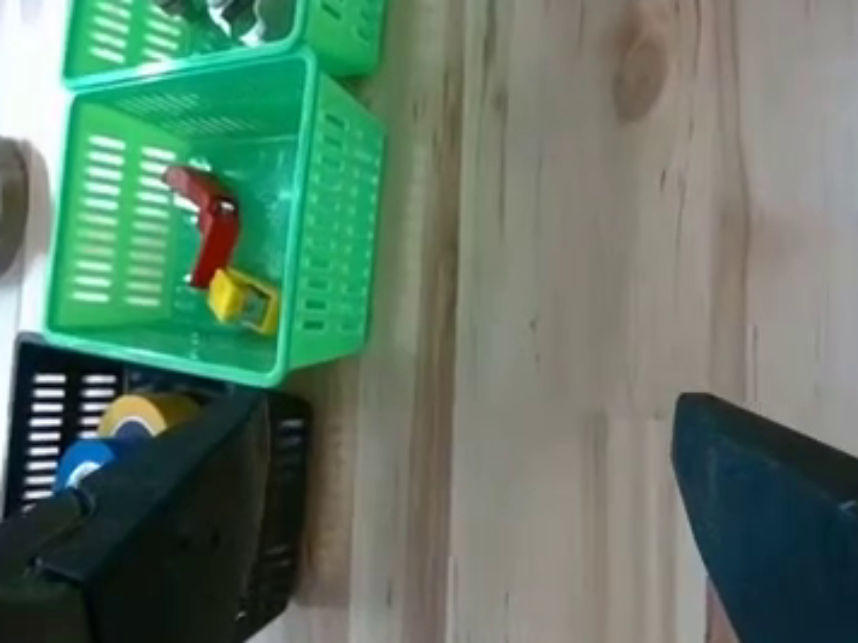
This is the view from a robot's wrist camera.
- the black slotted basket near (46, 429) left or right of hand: left
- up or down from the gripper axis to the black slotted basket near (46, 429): down
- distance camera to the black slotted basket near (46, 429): 14.6 inches
